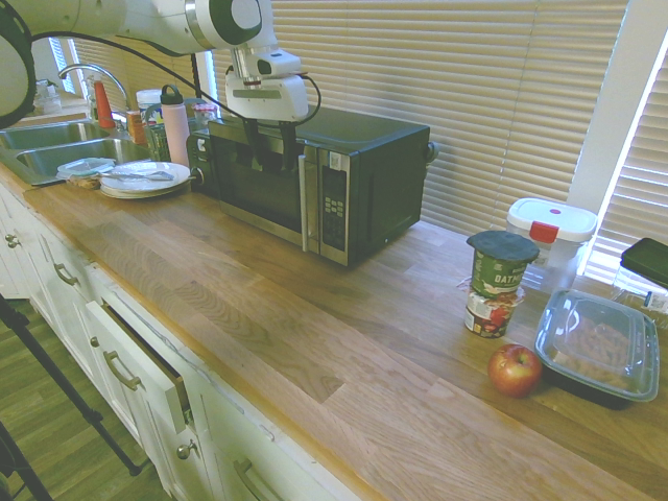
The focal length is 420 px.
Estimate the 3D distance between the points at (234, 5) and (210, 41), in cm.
6.2
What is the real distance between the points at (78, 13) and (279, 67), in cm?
31.5
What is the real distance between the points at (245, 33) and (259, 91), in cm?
12.8
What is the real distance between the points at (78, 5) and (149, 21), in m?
0.233
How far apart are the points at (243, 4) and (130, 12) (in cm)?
15.9
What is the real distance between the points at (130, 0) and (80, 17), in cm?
20.1
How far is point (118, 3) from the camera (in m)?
0.453
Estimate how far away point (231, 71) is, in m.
0.806
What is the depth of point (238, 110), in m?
0.818
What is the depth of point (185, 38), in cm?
63.6
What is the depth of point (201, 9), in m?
0.594
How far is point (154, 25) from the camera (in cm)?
63.4
